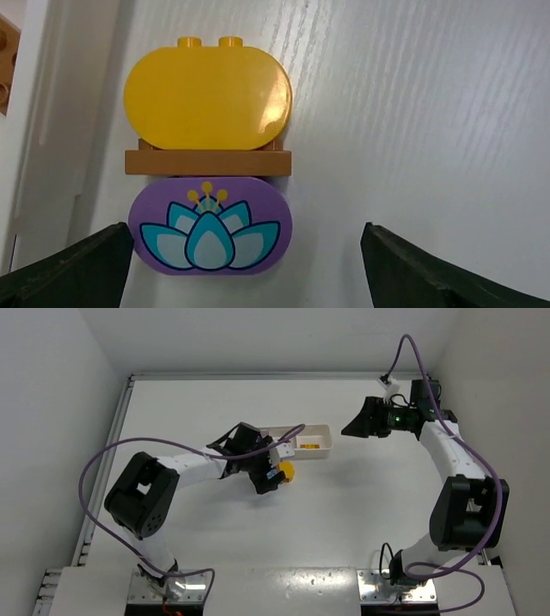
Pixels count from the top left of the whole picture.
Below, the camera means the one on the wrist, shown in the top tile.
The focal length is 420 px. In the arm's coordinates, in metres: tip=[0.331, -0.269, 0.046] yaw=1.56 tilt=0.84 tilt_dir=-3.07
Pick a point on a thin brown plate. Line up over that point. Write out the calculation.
Thin brown plate: at (209, 160)
Spot straight below the gripper: (247, 232)
Offset right in the image ≈ -0.014 m
Offset up in the image ≈ 0.027 m
Image right, in the arm's axes = (cos(yaw), sin(yaw)) = (cos(1.56), sin(1.56)) = (0.011, 1.000)
Image up, in the arm's axes = (-sin(yaw), cos(yaw)) = (-1.000, 0.011)
Move = offset right × image right + offset up × image up = -0.014 × (0.011, 1.000) + 0.027 × (-1.000, 0.011) = (-0.027, -0.014) m
New position = tip + move = (0.331, -0.269) + (-0.027, -0.014) = (0.304, -0.283) m
Length of the move = √((-0.027)² + (-0.014)²) = 0.030 m
Lined up before moving (within 0.02 m)? 0.030 ≥ 0.02, so no
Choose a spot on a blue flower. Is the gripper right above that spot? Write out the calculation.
Blue flower: at (204, 226)
Spot straight below the gripper: (247, 232)
Offset right in the image ≈ -0.016 m
Offset up in the image ≈ 0.002 m
Image right, in the arm's axes = (cos(yaw), sin(yaw)) = (cos(1.56), sin(1.56)) = (0.011, 1.000)
Image up, in the arm's axes = (-sin(yaw), cos(yaw)) = (-1.000, 0.011)
Move = offset right × image right + offset up × image up = -0.016 × (0.011, 1.000) + 0.002 × (-1.000, 0.011) = (-0.002, -0.016) m
New position = tip + move = (0.331, -0.269) + (-0.002, -0.016) = (0.329, -0.285) m
Length of the move = √((-0.002)² + (-0.016)²) = 0.016 m
Lined up (within 0.02 m)? 0.016 < 0.02, so yes
